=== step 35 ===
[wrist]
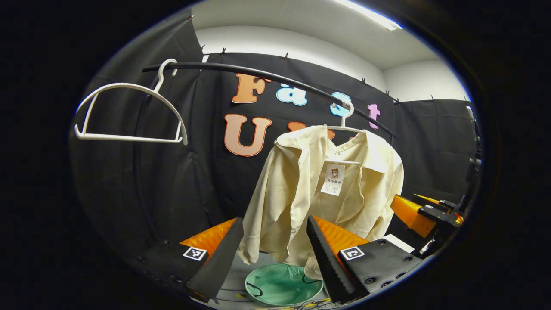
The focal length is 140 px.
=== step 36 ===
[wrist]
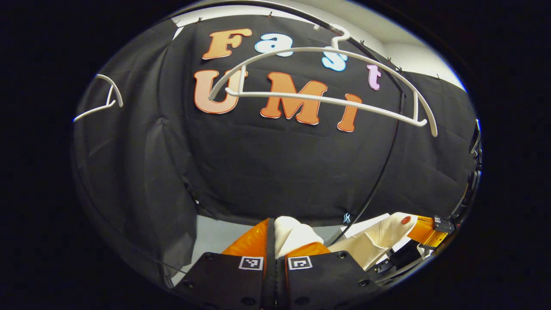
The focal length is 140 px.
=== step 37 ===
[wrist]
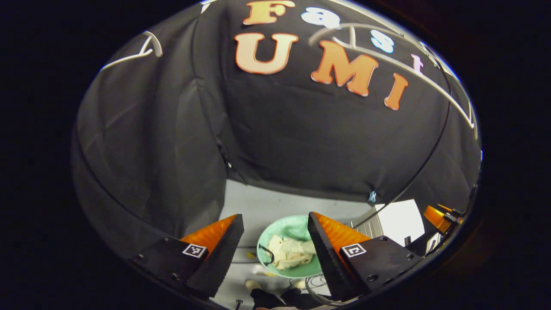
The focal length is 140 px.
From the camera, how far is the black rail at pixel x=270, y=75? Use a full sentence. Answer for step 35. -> The depth of the black rail at pixel x=270, y=75 is 0.228 m.
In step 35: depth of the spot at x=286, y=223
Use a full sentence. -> The spot at x=286, y=223 appears at a camera distance of 0.337 m.
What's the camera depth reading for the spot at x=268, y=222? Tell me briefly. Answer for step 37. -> The spot at x=268, y=222 is at a depth of 0.924 m.
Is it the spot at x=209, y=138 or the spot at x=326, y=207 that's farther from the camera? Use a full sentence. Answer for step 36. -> Comparing how far the spot at x=209, y=138 and the spot at x=326, y=207 are from the camera, the farther is the spot at x=326, y=207.
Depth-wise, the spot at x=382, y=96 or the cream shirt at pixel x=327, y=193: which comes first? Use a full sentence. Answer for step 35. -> Of the spot at x=382, y=96 and the cream shirt at pixel x=327, y=193, the one in front from the camera's view is the cream shirt at pixel x=327, y=193.
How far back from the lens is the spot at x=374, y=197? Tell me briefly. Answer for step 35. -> The spot at x=374, y=197 is at a depth of 0.247 m.
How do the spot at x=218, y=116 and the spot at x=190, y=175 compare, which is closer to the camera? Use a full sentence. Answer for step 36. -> From the camera's viewpoint, the closer of the spot at x=218, y=116 and the spot at x=190, y=175 is the spot at x=218, y=116.
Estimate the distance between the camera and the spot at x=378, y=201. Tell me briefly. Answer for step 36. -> The spot at x=378, y=201 sits 0.801 m from the camera.
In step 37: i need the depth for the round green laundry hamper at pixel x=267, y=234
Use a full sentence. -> The distance from the camera to the round green laundry hamper at pixel x=267, y=234 is 0.557 m.
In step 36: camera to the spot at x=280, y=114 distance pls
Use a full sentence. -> Seen from the camera, the spot at x=280, y=114 lies at a depth of 0.724 m.
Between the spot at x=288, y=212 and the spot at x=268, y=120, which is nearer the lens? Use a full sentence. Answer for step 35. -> Of the spot at x=268, y=120 and the spot at x=288, y=212, the shallower in depth is the spot at x=288, y=212.
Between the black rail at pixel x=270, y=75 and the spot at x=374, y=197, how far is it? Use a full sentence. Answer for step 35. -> The segment joining the spot at x=374, y=197 and the black rail at pixel x=270, y=75 has a length of 0.378 m.
